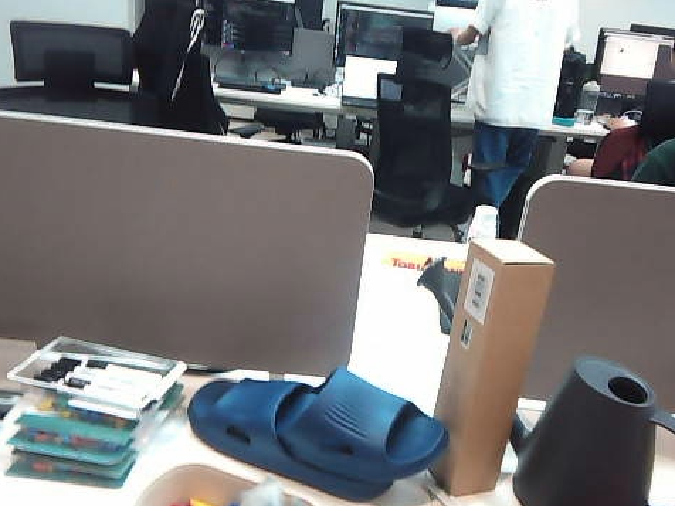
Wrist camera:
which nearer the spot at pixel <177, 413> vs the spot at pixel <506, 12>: The spot at pixel <177, 413>.
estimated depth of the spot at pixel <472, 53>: 11.2 feet.
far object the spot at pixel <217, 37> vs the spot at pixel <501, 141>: The spot at pixel <217, 37>.
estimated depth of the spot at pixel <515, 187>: 11.4 feet.
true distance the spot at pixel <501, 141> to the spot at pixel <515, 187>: 1.1 feet.
